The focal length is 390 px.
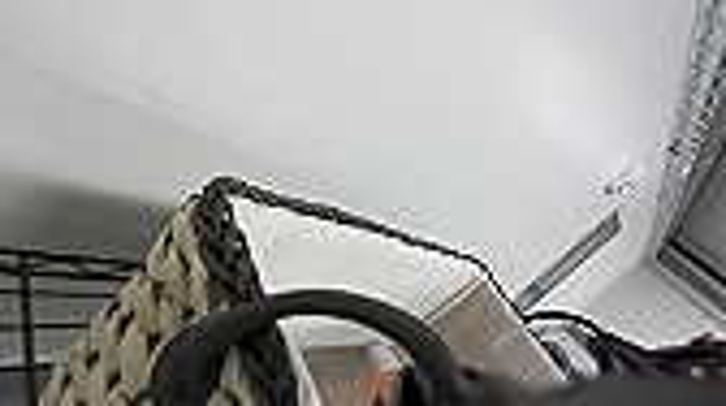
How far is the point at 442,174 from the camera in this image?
0.661 meters

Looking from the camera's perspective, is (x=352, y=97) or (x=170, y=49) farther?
(x=352, y=97)

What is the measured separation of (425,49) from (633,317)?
4127mm

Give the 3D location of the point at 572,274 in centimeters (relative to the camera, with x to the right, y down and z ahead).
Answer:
(115.3, 32.6, 207.5)

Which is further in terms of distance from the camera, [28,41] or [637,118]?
[637,118]

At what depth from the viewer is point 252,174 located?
441mm

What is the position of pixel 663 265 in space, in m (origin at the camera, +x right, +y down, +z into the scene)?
(2.809, 0.479, 3.543)

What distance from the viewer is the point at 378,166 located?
1.815 feet

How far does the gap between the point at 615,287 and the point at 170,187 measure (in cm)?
427.1

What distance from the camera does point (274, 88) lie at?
382 mm

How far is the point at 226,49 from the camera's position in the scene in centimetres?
33.3

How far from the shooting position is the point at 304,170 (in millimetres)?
481

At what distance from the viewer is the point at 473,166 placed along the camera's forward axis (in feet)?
2.272

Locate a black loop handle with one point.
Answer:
[313, 317]

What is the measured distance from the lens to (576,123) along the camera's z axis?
31.07 inches

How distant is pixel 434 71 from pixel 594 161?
735mm

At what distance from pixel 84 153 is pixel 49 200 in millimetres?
56
